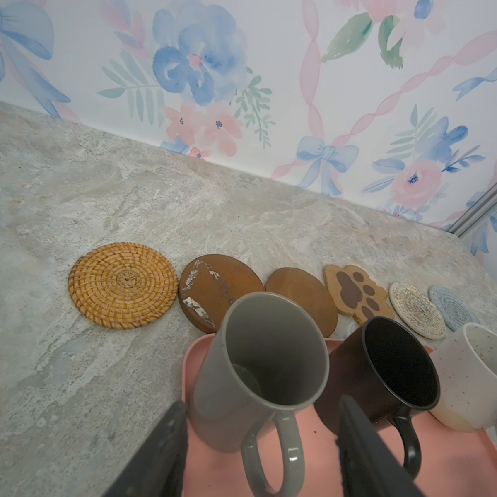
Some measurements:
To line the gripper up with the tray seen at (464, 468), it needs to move 9.4 inches to the right.
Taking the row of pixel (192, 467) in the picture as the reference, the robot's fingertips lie above it.
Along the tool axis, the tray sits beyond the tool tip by 4.6 inches.
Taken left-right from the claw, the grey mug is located 0.3 inches to the right.
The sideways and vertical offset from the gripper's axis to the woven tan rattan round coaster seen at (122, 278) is 5.7 inches to the left and 2.7 inches down.
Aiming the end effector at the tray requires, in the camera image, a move down.
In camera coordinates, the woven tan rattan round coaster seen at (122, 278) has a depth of 11.9 inches.
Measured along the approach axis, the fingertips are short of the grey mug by 5.3 inches.
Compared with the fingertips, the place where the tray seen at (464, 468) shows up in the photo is lower.
